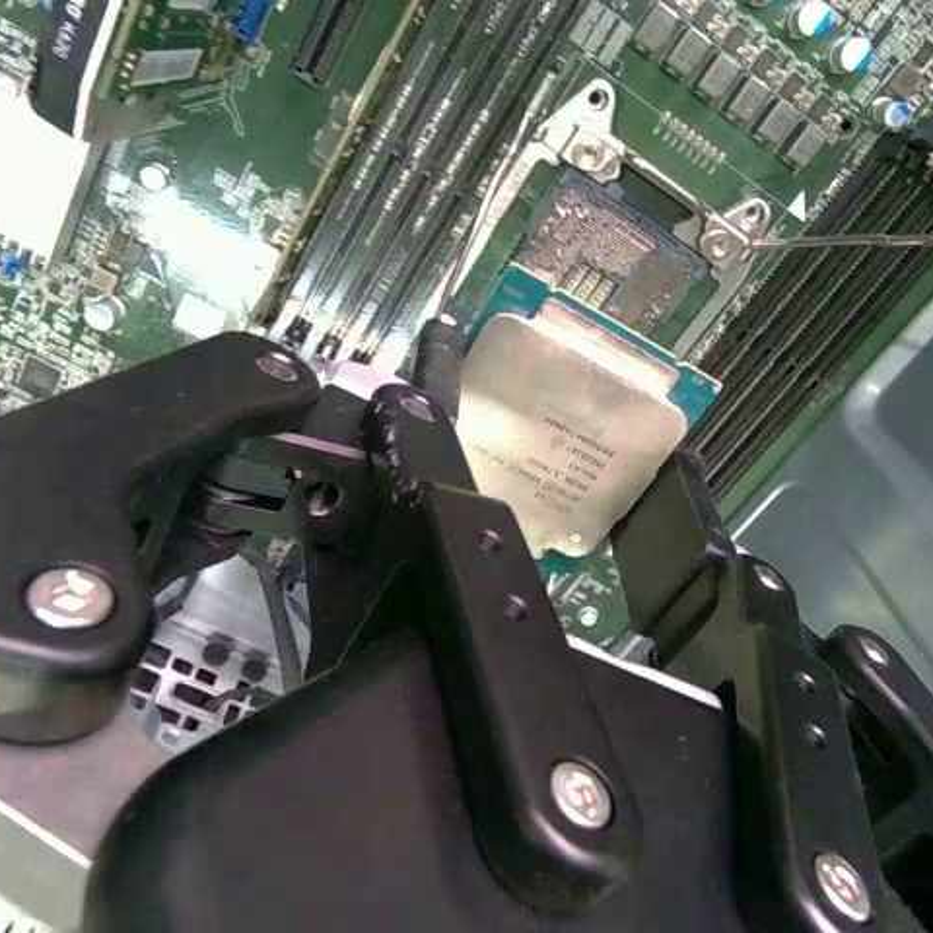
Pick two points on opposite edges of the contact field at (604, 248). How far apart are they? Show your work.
Physical span ~ 5.2 cm
Opposite edges: (537, 208), (685, 298)
Span in pixels = sqrt((685 - 537)**2 + (298 - 208)**2) = 173 px
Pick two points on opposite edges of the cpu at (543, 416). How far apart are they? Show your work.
Physical span ~ 4.1 cm
Opposite edges: (464, 368), (649, 482)
Span in pixels = sqrt((649 - 464)**2 + (482 - 368)**2) = 217 px
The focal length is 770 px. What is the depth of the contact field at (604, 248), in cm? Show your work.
Depth = focal length * physical span / span in pixels = 770 * 5.2 / 173 = 23.1 cm
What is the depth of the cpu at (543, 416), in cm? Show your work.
Depth = focal length * physical span / span in pixels = 770 * 4.1 / 217 = 14.5 cm
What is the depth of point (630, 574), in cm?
14.2
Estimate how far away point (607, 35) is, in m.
0.201
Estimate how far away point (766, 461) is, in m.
0.262
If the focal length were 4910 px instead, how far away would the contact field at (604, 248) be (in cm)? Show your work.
Depth = focal length * physical span / span in pixels = 4910 * 5.2 / 173 = 147.6 cm
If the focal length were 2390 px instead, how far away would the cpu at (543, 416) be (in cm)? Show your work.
Depth = focal length * physical span / span in pixels = 2390 * 4.1 / 217 = 45.2 cm
